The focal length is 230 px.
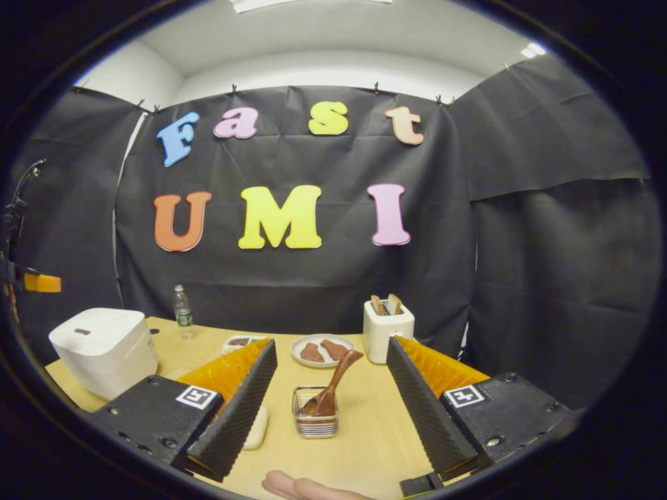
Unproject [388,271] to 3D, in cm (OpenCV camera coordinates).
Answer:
(23.5, 10.3, 93.3)

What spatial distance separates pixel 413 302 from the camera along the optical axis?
36.98 inches

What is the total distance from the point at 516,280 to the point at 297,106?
140.0 centimetres

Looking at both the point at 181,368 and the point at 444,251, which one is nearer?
the point at 181,368

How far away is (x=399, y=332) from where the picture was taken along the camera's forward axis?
55.0 centimetres

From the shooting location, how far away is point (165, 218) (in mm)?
798

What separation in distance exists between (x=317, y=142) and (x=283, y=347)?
3.296 ft

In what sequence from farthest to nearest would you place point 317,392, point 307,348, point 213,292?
point 213,292 > point 307,348 > point 317,392

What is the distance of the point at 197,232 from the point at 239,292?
0.354 m

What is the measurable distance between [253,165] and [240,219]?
0.975ft

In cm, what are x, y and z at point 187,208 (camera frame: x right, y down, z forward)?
(-64.8, -21.3, 82.1)

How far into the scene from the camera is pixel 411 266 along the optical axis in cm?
94.4

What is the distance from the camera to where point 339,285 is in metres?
0.915

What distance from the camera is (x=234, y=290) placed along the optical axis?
0.871 metres

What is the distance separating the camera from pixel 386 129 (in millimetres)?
968

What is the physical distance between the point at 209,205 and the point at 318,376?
0.859 metres

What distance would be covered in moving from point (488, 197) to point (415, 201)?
0.368m

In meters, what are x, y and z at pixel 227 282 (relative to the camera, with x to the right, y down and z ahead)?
(-0.454, 0.159, 0.866)

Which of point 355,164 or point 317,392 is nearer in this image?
point 317,392

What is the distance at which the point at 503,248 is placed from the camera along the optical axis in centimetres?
75.0

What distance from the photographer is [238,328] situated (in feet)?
2.846

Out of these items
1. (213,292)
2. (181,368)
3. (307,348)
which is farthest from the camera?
(213,292)

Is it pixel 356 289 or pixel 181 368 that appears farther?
pixel 356 289
